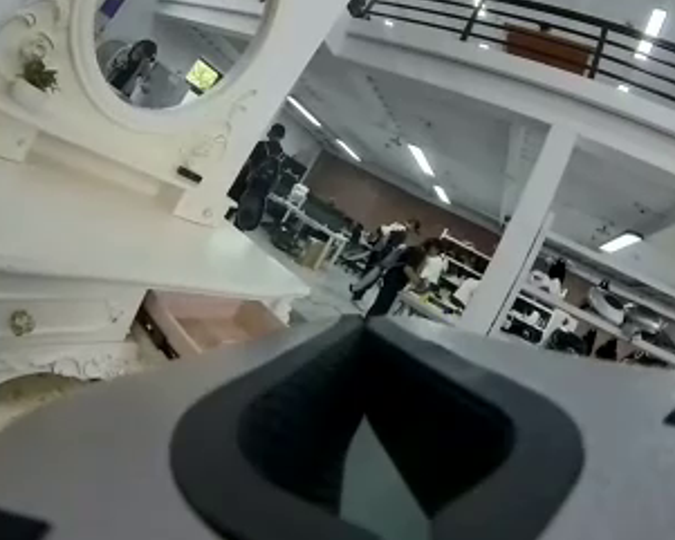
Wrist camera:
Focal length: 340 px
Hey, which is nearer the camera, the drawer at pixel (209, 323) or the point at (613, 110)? The drawer at pixel (209, 323)
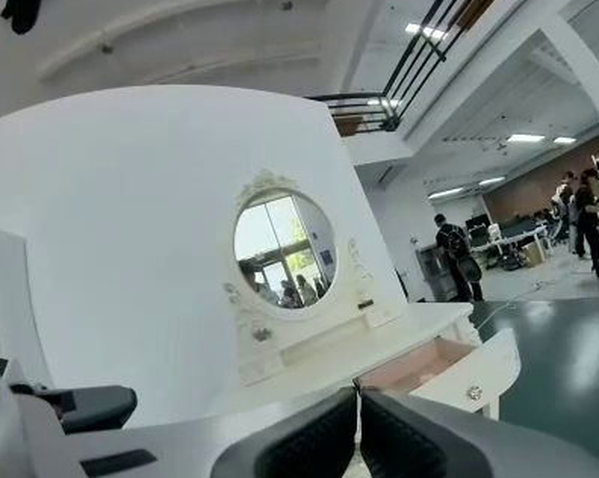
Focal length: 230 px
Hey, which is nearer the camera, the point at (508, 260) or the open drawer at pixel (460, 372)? The open drawer at pixel (460, 372)
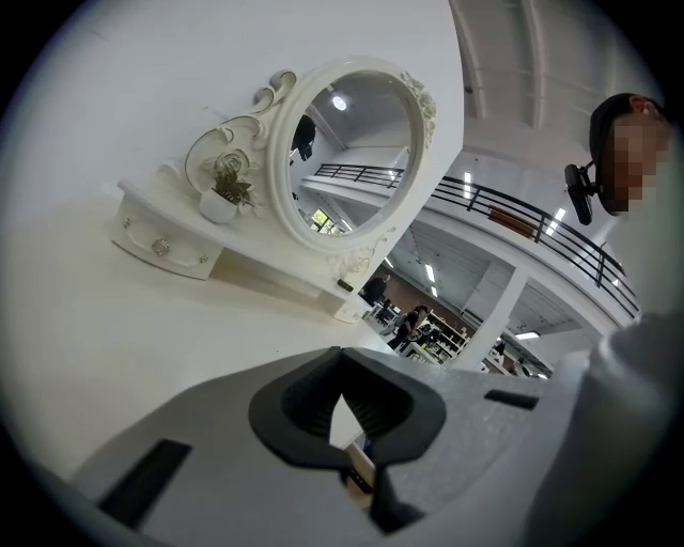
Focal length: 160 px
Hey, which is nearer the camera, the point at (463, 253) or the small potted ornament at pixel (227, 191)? The small potted ornament at pixel (227, 191)
